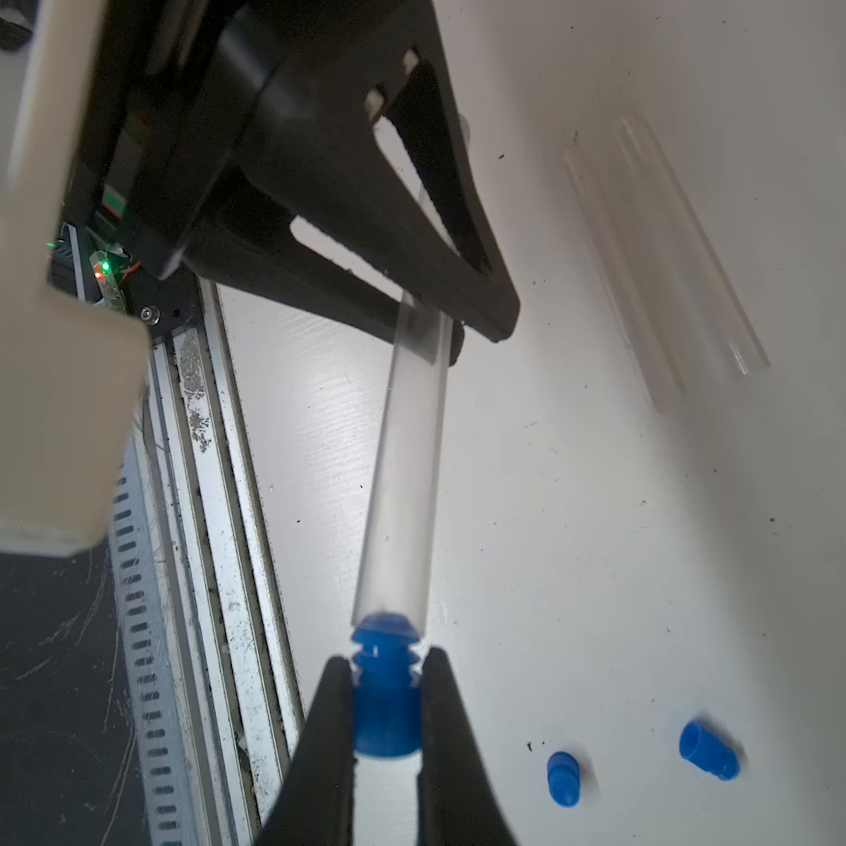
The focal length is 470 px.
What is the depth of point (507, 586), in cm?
26.1
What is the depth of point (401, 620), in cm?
9.3
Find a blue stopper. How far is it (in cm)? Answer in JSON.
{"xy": [387, 713], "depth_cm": 8.3}
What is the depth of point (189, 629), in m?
0.322
